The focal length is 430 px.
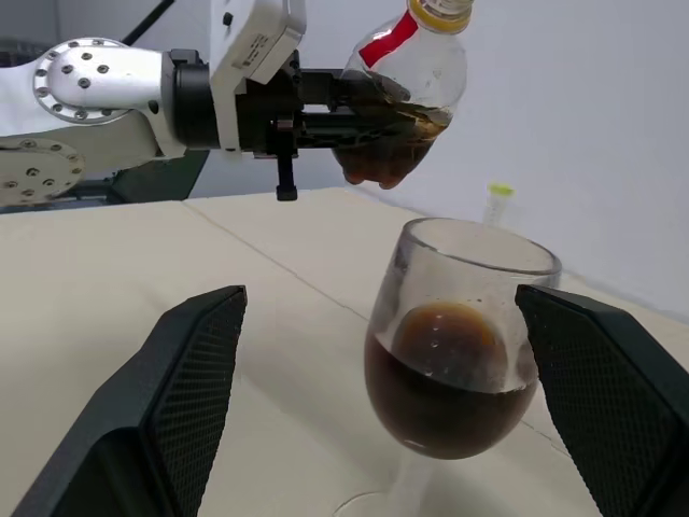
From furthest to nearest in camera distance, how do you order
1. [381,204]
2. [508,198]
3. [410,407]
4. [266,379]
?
[381,204], [508,198], [266,379], [410,407]

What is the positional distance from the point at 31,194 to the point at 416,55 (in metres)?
0.222

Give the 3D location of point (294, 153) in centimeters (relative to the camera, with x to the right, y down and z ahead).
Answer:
(-2.5, -5.9, 24.0)

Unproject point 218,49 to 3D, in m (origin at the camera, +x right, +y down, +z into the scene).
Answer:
(-0.054, -0.094, 0.190)

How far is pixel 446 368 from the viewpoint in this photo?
0.148 m

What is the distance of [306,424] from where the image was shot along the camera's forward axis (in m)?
0.289

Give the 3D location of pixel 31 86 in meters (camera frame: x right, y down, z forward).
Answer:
(-0.157, -0.087, 0.215)

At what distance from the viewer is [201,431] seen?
0.238 ft

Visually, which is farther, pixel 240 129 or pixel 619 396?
pixel 240 129

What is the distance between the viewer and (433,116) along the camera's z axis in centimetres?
24.2

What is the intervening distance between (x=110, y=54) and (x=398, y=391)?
221 millimetres

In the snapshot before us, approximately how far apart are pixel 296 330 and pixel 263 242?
8.39 inches

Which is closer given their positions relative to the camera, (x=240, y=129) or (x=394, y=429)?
(x=394, y=429)

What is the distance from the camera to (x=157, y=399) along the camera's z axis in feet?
0.197

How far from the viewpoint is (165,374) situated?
0.063 meters

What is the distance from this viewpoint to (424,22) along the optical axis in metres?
0.204

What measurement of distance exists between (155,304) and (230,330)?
0.339 m

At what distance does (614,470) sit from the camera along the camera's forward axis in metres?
0.068

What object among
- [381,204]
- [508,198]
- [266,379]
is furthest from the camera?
[381,204]

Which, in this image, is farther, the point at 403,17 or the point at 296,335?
the point at 296,335

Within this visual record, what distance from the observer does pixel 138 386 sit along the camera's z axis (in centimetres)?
6.1

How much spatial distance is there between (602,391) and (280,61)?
0.594ft
